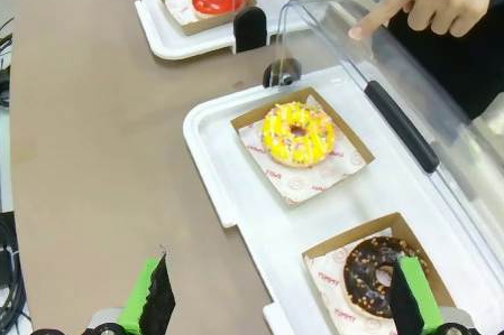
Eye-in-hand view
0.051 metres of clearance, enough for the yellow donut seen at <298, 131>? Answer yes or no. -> No
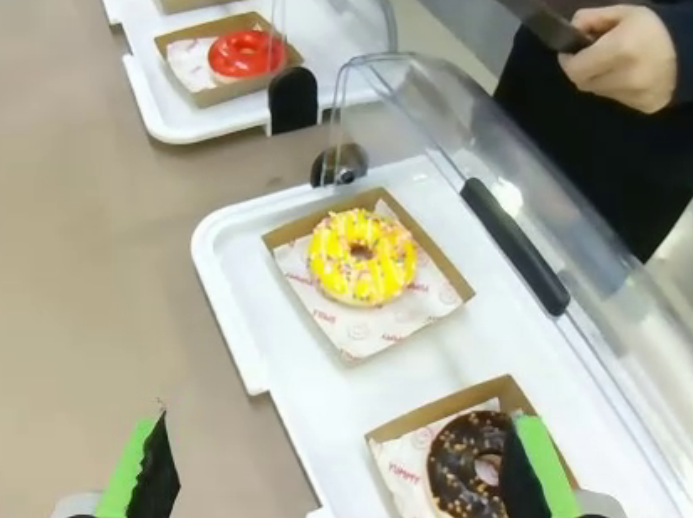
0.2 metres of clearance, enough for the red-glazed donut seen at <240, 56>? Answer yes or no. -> Yes
